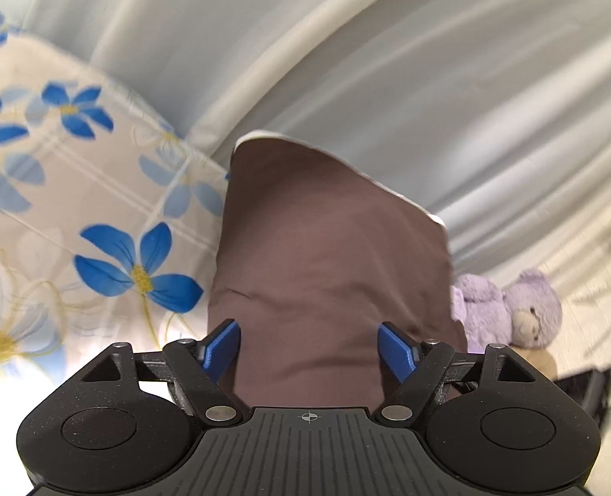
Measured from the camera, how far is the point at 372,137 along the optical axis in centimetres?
45.7

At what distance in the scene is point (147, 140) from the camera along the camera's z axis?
26.9 centimetres

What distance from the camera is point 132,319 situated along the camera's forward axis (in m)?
0.17

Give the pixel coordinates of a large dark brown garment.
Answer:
(332, 262)

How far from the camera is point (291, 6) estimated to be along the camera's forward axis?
0.926 ft

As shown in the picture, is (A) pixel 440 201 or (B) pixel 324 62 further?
(A) pixel 440 201

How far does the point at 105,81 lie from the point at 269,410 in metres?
0.40

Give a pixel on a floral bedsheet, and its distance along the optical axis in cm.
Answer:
(88, 215), 17.6 cm

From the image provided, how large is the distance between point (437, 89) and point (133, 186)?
1.441 ft

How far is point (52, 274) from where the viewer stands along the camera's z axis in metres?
0.14

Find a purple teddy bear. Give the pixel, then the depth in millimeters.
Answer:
(511, 310), 545 millimeters

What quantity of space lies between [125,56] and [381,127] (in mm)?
407

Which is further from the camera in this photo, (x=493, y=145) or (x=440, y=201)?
(x=440, y=201)

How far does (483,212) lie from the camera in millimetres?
564

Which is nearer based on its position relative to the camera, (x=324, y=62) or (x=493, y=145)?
(x=324, y=62)

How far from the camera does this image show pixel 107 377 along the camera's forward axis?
73mm

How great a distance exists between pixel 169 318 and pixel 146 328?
20mm

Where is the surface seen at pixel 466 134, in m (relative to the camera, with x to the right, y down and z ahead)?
(0.287, -0.205, 0.448)

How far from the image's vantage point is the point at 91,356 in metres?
0.13

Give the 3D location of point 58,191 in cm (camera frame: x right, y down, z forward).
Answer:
(-18.4, -4.5, 16.2)
